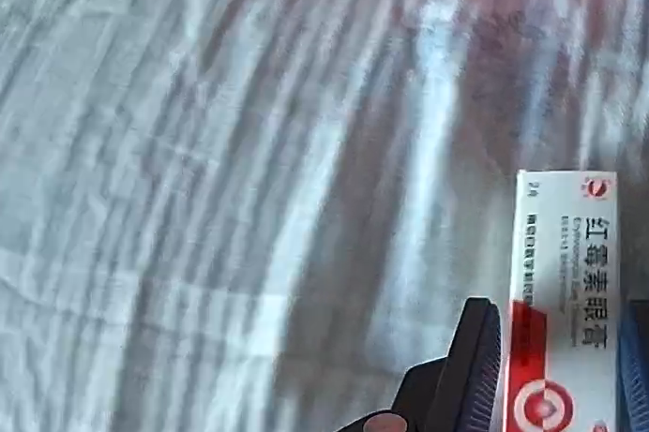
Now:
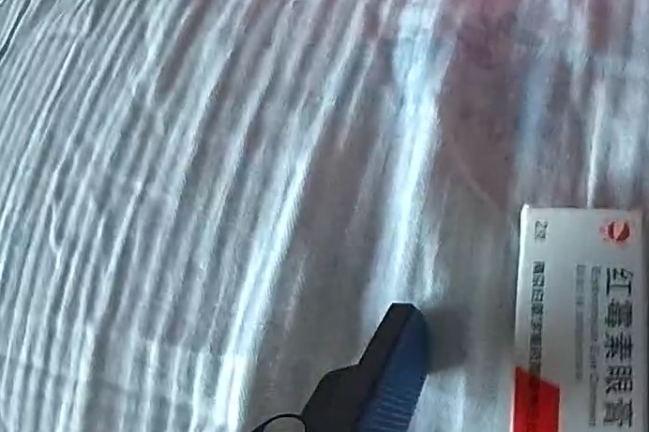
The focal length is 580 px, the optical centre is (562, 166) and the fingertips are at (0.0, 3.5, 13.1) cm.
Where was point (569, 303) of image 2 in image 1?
[556, 247]
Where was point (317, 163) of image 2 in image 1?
[349, 135]
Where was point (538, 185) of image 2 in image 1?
[538, 156]
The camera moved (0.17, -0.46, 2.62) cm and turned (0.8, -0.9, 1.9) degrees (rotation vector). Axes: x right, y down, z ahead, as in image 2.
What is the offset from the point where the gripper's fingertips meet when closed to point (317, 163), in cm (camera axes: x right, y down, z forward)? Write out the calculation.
Match in image 1: (349, 135)
Lens distortion: noticeable, but triangulation still works here
Without the rotation = (349, 135) rotated by (-0.8, 0.9, -1.9) degrees = (359, 150)
Parallax in x = 359 − 317 = 42 px
Pixels from centre = 359 − 562 = -203 px
Depth = (focal length × move right − pixels from centre × move ahead) ÷ parallax = (580 × 0.17 − (-203) × 2.62) ÷ 42 = (98.6 − (-531.86)) ÷ 42 = 630.46 ÷ 42 = 15.0 cm
Right of the camera ≈ -6.8 cm
Down from the camera ≈ -0.1 cm
From the fingertips = (right, down, depth) − fingertips = (-6.8, -0.1, 15.0) − (0.0, 3.5, 13.1) = (-6.8, -3.6, 1.9) cm
Between the fingers? no
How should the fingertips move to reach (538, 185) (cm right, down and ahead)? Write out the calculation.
Match in image 1: (538, 156)
Lens distortion: small
Without the rotation = (538, 156) rotated by (-0.8, 0.9, -1.9) degrees = (547, 165)
Parallax in y = 165 − 185 = -20 px
Pixels from centre = 165 − 166 = -1 px
Depth = (focal length × move down − pixels from centre × move ahead) ÷ parallax = (580 × (-0.46) − (-1) × 2.62) ÷ (-20) = (-266.8 − (-2.62)) ÷ (-20) = -264.18 ÷ (-20) = 13.2 cm
Right of the camera = (x − centre x) × depth ÷ focal length = (538 − 562) × 13.2 ÷ 580 = -0.5 cm
Down from the camera = (y − centre y) × depth ÷ focal length = (185 − 166) × 13.2 ÷ 580 = 0.4 cm
From the fingertips = (right, down, depth) − fingertips = (-0.5, 0.4, 13.2) − (0.0, 3.5, 13.1) = (-0.5, -3.1, 0.1) cm
Between the fingers? no
